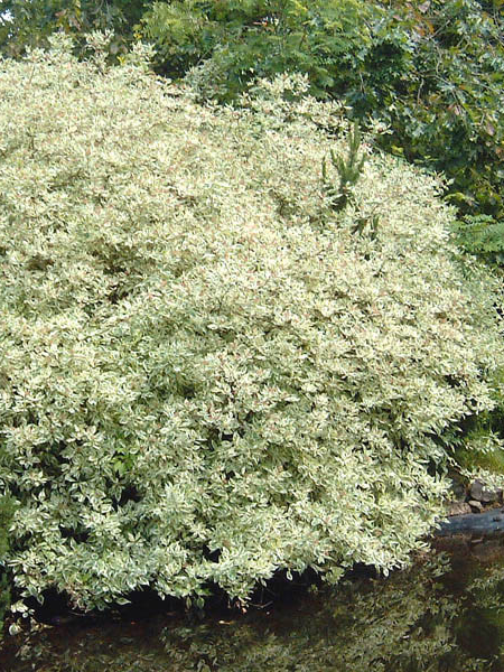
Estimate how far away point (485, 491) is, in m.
6.898
